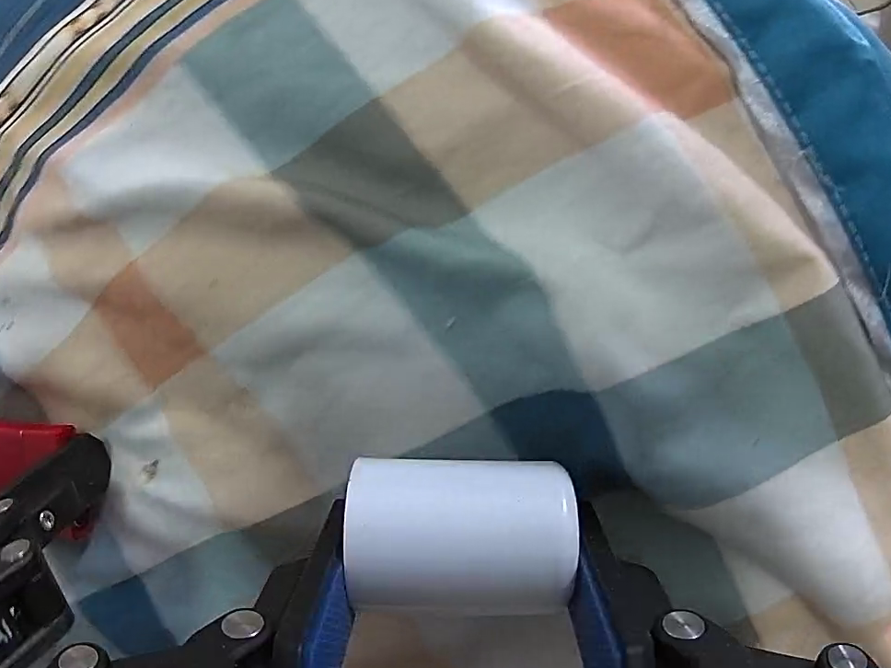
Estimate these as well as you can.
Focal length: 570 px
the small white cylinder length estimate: 4 centimetres
